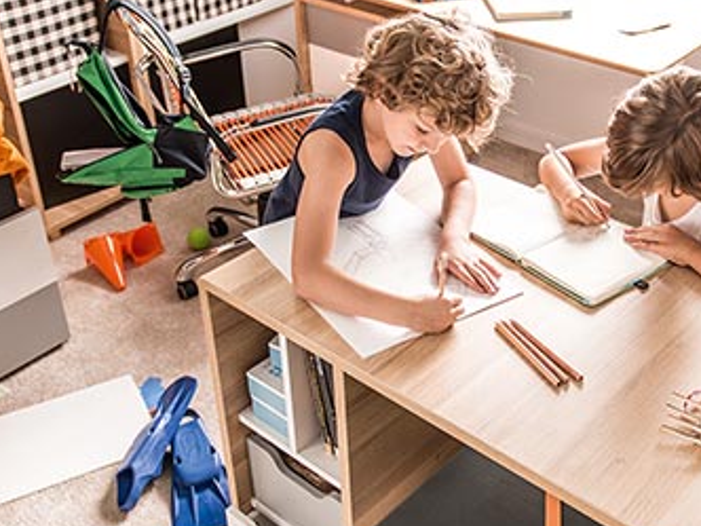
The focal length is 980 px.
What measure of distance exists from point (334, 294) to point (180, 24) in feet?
6.83

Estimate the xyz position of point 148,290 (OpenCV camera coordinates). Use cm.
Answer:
(-57, 8, 286)

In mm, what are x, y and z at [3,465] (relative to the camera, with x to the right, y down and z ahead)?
(-783, 460, 2290)

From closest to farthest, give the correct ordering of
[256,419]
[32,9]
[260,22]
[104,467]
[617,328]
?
1. [617,328]
2. [256,419]
3. [104,467]
4. [32,9]
5. [260,22]

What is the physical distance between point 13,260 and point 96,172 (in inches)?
11.7

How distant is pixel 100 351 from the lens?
8.64ft

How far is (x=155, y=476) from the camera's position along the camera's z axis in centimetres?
222

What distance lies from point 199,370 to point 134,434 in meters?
0.26

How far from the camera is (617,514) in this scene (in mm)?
1088

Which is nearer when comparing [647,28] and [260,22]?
[647,28]

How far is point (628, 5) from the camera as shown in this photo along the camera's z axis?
8.69 feet

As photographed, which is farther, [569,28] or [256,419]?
[569,28]

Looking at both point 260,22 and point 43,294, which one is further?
point 260,22

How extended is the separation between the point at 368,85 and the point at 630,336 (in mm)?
598

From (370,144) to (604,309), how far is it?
1.74 ft

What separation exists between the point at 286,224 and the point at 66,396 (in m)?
1.08

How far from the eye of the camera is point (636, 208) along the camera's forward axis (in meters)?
3.07

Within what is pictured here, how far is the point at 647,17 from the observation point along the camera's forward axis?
2.55 m

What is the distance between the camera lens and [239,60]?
3.65 m

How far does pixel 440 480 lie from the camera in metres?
1.59

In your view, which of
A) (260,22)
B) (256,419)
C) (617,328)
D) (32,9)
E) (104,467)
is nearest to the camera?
(617,328)

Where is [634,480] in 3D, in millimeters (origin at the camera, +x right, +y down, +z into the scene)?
(333, 255, 1125)

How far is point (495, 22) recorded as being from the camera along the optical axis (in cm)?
256
